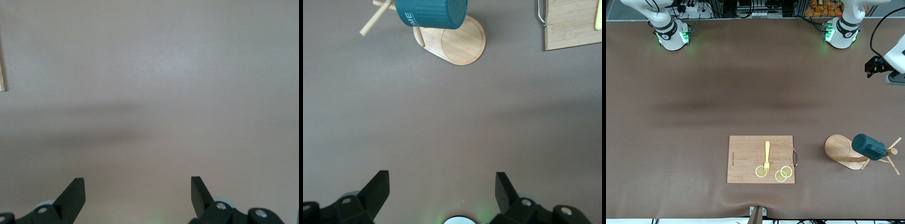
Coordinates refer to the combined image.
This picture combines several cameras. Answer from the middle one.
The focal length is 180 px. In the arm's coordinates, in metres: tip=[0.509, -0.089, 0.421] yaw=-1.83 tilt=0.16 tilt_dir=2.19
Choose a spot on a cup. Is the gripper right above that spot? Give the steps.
Cup: at (431, 13)
Where the gripper would land: (463, 105)
Offset right in the picture ≈ -0.037 m
Offset up in the picture ≈ 0.191 m
Picture right, in the arm's axes = (cos(yaw), sin(yaw)) = (cos(-1.83), sin(-1.83)) = (-0.256, -0.967)
Picture up, in the arm's axes = (-sin(yaw), cos(yaw)) = (0.967, -0.256)
Move = offset right × picture right + offset up × picture up = -0.037 × (-0.256, -0.967) + 0.191 × (0.967, -0.256) = (0.194, -0.013) m
Goal = tip + move = (0.509, -0.089) + (0.194, -0.013) = (0.703, -0.102) m
Length of the move = √(0.194² + (-0.013)²) = 0.194 m
Lined up (within 0.02 m)? 0.194 ≥ 0.02, so no
